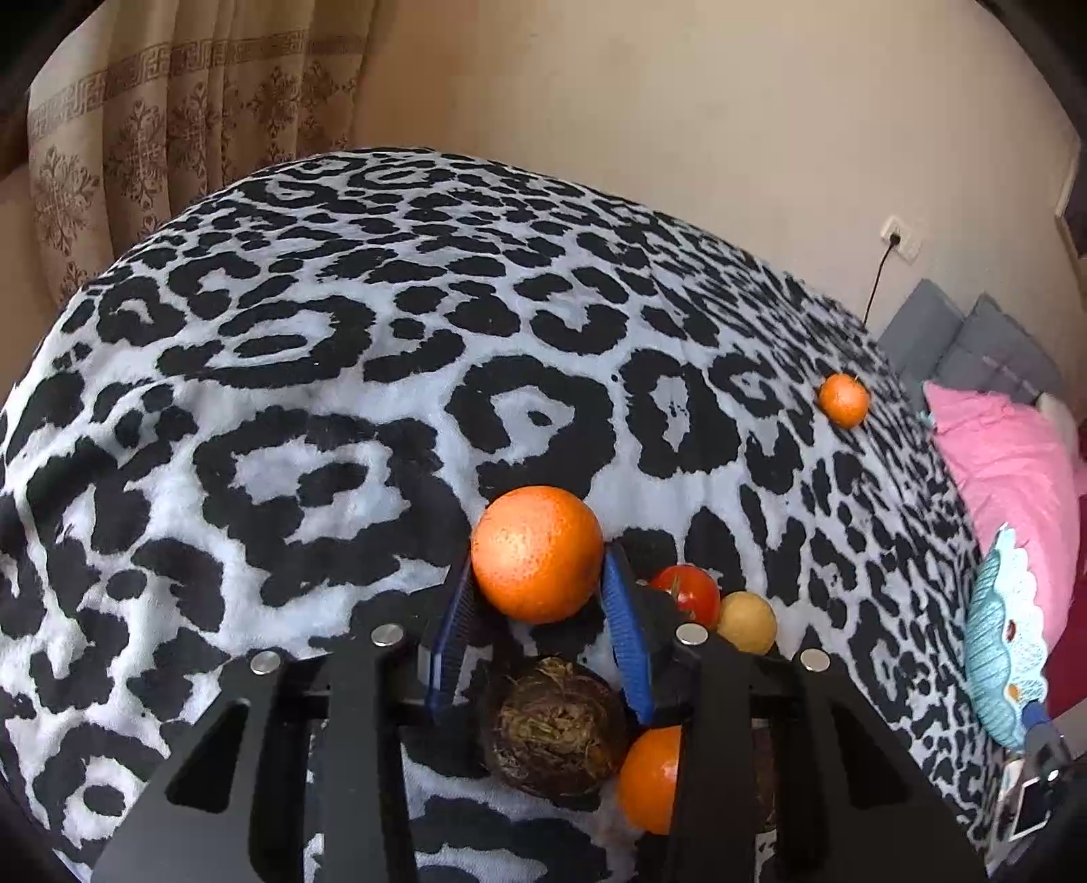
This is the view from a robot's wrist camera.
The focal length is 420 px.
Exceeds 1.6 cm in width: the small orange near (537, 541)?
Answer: Yes
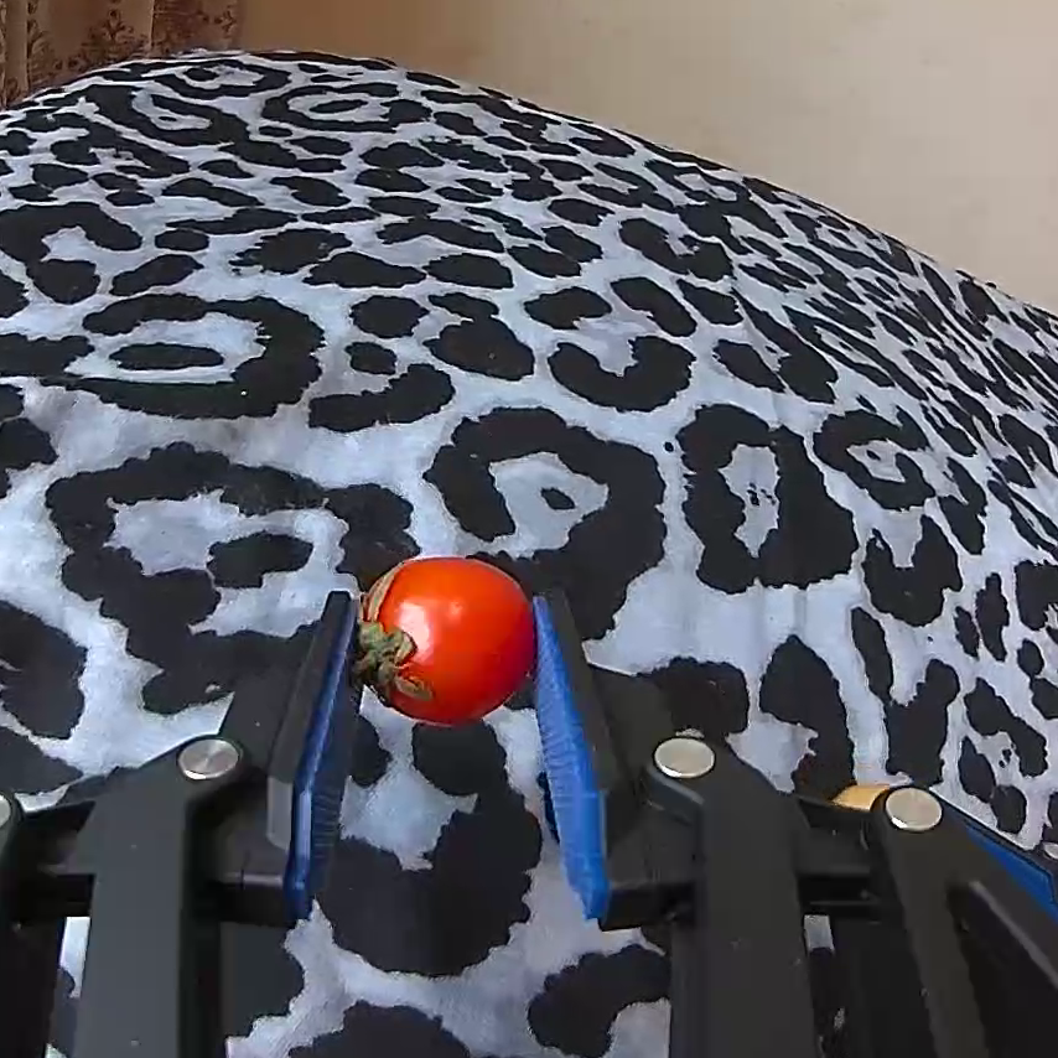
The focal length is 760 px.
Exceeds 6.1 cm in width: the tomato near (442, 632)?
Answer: No
